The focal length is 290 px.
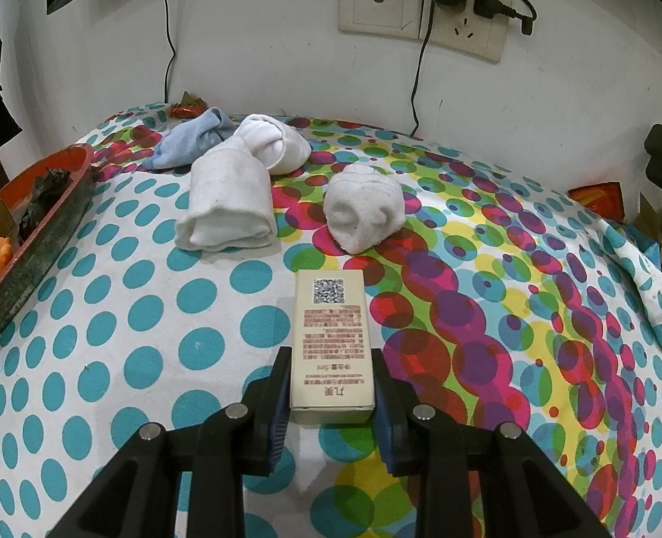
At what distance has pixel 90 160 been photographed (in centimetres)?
20.0

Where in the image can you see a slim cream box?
(332, 345)

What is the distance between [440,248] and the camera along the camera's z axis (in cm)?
18.2

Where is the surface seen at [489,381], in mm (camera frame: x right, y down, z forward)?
(79, 55, 121)

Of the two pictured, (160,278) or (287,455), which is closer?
(287,455)

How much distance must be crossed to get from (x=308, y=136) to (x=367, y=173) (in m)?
0.139

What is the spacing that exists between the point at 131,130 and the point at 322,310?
390mm

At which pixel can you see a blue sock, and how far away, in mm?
(192,141), 219 mm

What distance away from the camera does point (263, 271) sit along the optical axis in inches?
6.44

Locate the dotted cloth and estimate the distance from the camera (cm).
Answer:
[144,312], 14.0 cm

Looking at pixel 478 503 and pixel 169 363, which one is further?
pixel 169 363

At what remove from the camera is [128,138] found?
0.297 metres

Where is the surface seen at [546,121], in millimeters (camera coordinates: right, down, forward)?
(230, -160, 218)

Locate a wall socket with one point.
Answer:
(451, 21)

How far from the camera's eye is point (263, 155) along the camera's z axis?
0.693 feet

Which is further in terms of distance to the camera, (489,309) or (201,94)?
(201,94)

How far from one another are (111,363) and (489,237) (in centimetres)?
25.8

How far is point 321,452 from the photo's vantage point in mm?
101

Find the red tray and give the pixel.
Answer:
(57, 217)

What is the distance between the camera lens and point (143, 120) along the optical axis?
1.036 feet

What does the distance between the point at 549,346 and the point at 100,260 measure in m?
0.305

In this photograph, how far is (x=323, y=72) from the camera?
11.00 inches
